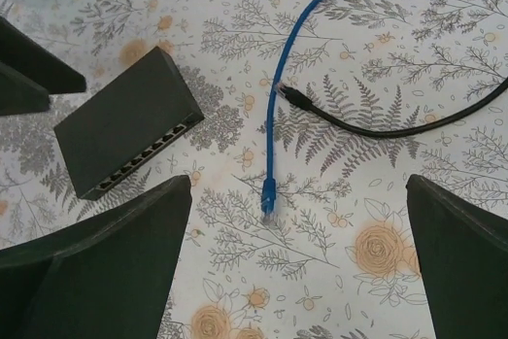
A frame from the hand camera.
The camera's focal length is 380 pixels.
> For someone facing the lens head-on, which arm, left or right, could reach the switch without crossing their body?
Right.
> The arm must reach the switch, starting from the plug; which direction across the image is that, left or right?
Left.
